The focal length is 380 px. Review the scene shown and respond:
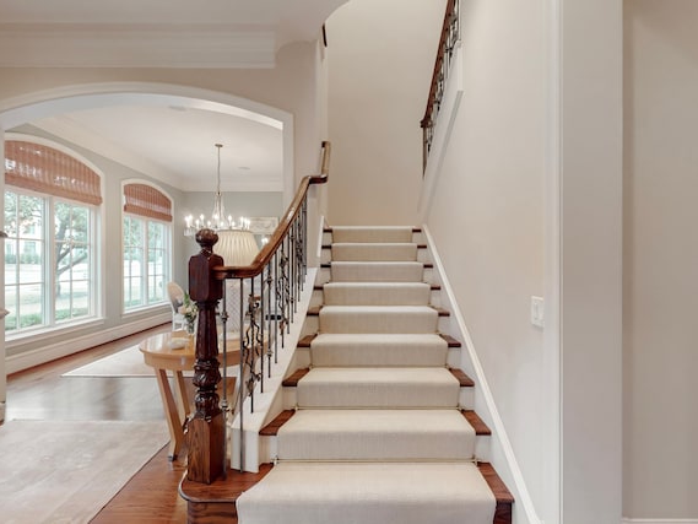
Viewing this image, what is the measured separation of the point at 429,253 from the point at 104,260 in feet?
16.9

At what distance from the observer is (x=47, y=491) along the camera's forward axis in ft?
6.82

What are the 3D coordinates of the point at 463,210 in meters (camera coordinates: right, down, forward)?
(0.78, -0.35, 2.62)

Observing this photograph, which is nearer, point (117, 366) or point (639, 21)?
point (639, 21)

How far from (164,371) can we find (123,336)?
4593mm

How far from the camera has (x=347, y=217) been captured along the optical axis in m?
4.88

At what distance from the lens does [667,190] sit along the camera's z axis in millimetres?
1516

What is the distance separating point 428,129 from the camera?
13.2 feet

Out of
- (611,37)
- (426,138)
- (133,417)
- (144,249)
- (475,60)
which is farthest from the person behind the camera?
(144,249)

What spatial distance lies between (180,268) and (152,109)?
4153mm

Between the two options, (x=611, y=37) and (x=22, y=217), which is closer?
(x=611, y=37)

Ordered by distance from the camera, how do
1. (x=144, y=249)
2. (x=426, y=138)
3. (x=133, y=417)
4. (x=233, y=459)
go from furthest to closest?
(x=144, y=249) > (x=426, y=138) > (x=133, y=417) > (x=233, y=459)

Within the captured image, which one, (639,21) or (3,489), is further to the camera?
(3,489)

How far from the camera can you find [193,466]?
1768 millimetres

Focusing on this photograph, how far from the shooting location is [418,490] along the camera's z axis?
5.58 ft

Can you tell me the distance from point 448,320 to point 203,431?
176 cm

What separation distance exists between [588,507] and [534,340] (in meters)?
0.62

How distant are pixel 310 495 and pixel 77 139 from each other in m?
5.69

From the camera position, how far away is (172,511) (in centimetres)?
196

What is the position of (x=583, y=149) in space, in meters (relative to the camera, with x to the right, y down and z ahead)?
(0.87, -0.42, 1.41)

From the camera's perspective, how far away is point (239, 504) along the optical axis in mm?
1642

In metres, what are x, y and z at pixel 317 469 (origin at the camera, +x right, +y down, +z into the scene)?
(-0.16, 1.02, 1.87)

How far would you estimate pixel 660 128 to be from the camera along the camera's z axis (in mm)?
1516
